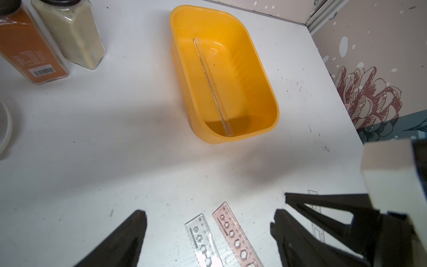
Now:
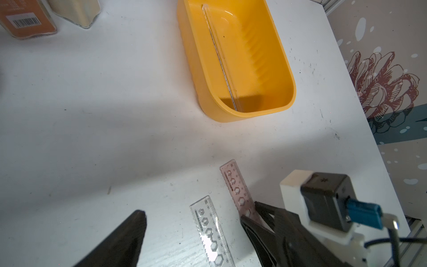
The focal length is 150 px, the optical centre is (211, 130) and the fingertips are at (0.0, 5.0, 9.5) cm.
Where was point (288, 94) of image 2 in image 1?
[272, 115]
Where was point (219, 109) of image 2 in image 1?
[208, 133]
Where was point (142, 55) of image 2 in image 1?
[140, 88]
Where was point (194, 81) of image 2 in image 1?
[187, 107]
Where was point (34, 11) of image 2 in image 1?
[50, 62]
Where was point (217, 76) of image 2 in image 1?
[207, 101]
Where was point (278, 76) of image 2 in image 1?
[264, 99]
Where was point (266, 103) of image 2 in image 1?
[254, 123]
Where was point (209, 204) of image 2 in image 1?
[203, 222]
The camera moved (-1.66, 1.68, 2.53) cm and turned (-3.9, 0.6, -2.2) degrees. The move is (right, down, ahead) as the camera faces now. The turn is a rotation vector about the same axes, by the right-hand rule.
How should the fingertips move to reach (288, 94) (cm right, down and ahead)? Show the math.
Same point in image 1: (272, 115)
Lens distortion: small
Corrected for the turn = (272, 115) rotated by (3.9, -0.6, 2.2) degrees = (271, 107)
Parallax in x = 271 − 288 = -17 px
Pixels from centre = 271 − 211 = 60 px
Depth = (focal length × move right − pixels from centre × move ahead) / parallax = (150 × (-1.66) − 60 × 2.53) / (-17) = (-249 − 151.8) / (-17) = -400.8 / (-17) = 23.6 cm
Right of the camera ≈ 12.2 cm
Down from the camera ≈ -5.3 cm
Offset = (right, down, depth) − fingertips = (12.2, -5.3, 23.6) − (0.0, 5.0, 9.5) = (12.2, -10.3, 14.1) cm
Would the fingertips close on that exact spot? no
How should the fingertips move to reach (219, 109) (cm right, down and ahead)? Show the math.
Same point in image 1: (208, 133)
Lens distortion: small, but non-square pixels can throw off triangulation
Estimated depth ≈ 19.4 cm
Right of the camera ≈ 1.1 cm
Down from the camera ≈ -2.5 cm
Offset = (right, down, depth) − fingertips = (1.1, -2.5, 19.4) − (0.0, 5.0, 9.5) = (1.1, -7.5, 9.9) cm
Would the fingertips close on that exact spot? no
